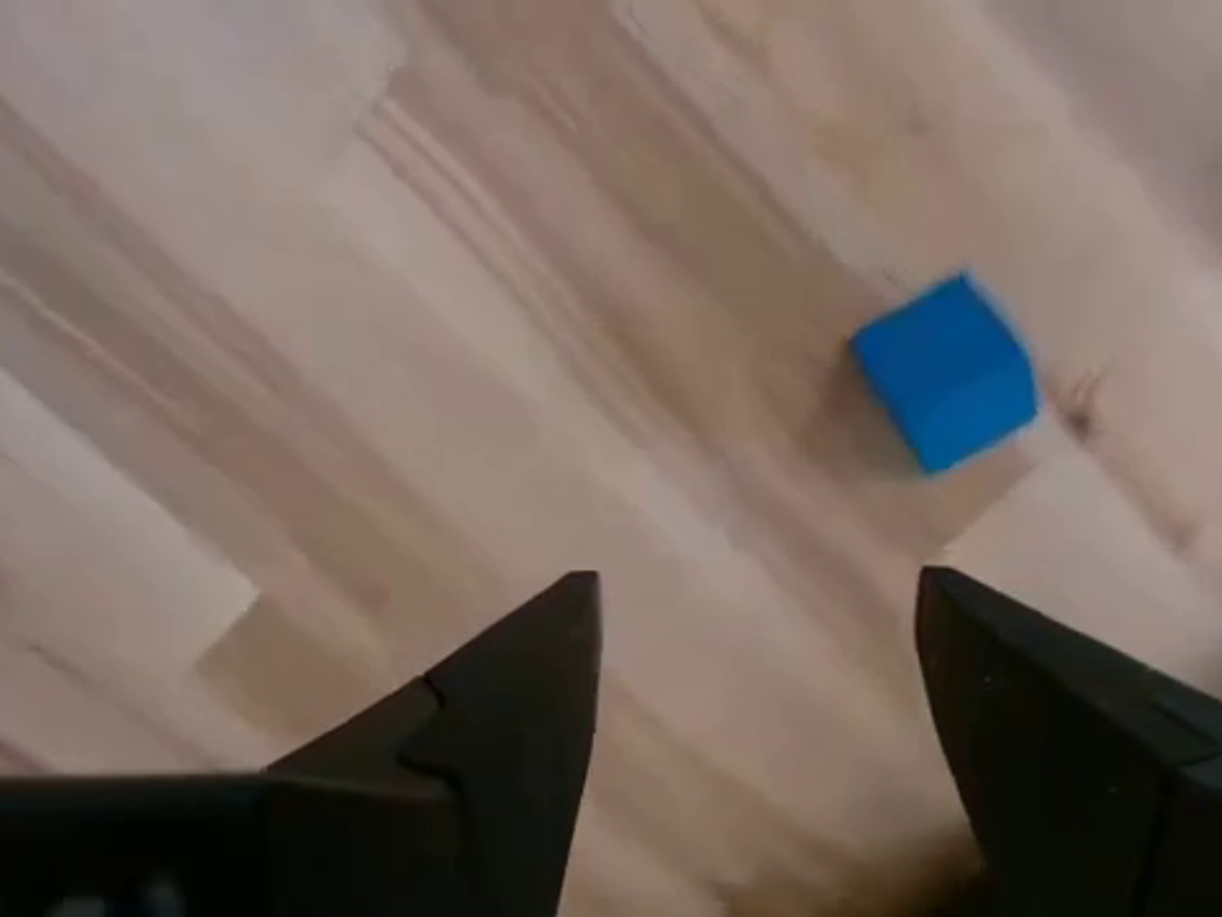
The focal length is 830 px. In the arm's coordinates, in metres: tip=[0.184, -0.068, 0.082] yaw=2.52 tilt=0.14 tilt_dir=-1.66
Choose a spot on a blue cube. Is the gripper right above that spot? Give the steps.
Blue cube: at (945, 375)
Spot straight below the gripper: (763, 442)
Gap right in the picture ≈ 0.039 m
Gap up in the picture ≈ 0.019 m
Picture right, in the arm's axes = (cos(yaw), sin(yaw)) = (cos(2.52), sin(2.52)) = (-0.813, 0.582)
Picture up, in the arm's axes = (-sin(yaw), cos(yaw)) = (-0.582, -0.813)
Move = gap right * picture right + gap up * picture up = 0.039 * (-0.813, 0.582) + 0.019 * (-0.582, -0.813) = (-0.043, 0.007) m
Target = tip + move = (0.184, -0.068) + (-0.043, 0.007) = (0.141, -0.061) m
Distance to move = sqrt((-0.043)^2 + 0.007^2) = 0.044 m
Lined up (within 0.02 m)? 0.044 >= 0.02, so no
